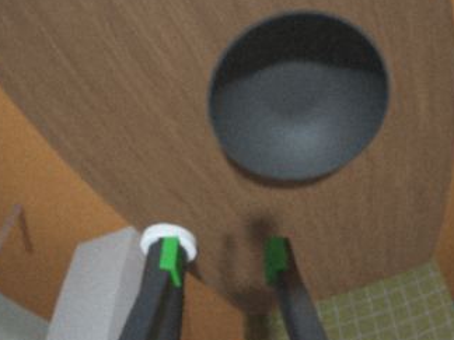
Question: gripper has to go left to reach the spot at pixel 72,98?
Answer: yes

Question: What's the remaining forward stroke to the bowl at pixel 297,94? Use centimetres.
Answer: ~17.5 centimeters

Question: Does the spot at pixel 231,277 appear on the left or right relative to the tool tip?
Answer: right

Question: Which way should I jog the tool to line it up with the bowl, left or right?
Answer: right

